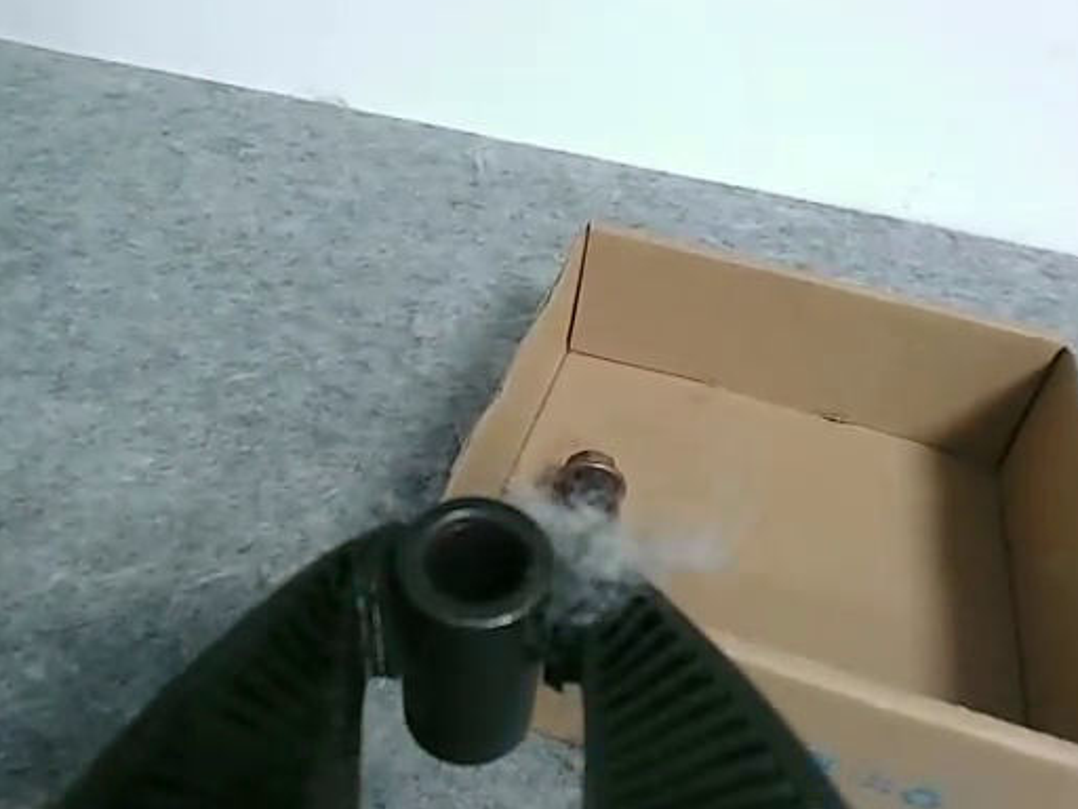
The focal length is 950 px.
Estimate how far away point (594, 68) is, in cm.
44.3
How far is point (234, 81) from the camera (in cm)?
48.6
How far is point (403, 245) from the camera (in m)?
0.386
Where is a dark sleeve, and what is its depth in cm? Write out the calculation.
Pixel: (466, 635)
Edges: (361, 620), (545, 637)
Apparent size = √((545 − 361)² + (637 − 620)²) = 185 px
Physical size ≈ 2.2 cm
Distance = focal length × physical size ÷ apparent size = 950 × 2.2 ÷ 185 = 11.3 cm
